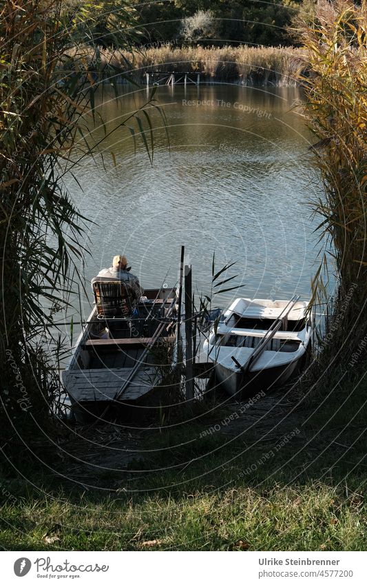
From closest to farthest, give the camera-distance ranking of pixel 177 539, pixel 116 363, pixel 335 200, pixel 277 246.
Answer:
pixel 177 539 → pixel 335 200 → pixel 116 363 → pixel 277 246

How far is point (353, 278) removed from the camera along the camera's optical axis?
4750 millimetres

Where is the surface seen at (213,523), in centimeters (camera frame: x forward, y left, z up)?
(309, -14, -107)

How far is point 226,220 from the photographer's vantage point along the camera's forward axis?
494 inches

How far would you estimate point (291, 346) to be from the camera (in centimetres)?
709

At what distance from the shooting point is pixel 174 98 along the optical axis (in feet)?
64.3

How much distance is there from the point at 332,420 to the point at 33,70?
2693mm

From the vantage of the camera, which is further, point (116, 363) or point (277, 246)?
point (277, 246)

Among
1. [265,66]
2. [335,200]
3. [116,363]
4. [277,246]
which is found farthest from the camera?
[265,66]

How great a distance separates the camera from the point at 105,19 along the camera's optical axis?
4.01 meters

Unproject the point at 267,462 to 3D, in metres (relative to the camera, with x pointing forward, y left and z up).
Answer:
(3.73, -0.47, -0.95)

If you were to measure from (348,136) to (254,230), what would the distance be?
7.71 m

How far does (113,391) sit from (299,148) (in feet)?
38.9

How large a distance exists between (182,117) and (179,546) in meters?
15.7

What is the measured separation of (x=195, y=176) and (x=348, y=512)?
12.0 metres

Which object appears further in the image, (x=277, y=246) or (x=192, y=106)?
(x=192, y=106)

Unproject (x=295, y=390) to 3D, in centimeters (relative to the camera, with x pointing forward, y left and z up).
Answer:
(513, -87, -75)

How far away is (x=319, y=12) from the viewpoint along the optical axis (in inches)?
193

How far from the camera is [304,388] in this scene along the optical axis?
4977mm

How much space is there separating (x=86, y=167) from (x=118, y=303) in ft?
24.6

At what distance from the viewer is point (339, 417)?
4.20 metres

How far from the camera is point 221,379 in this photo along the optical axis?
22.2 feet

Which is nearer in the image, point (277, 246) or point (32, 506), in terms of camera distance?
point (32, 506)
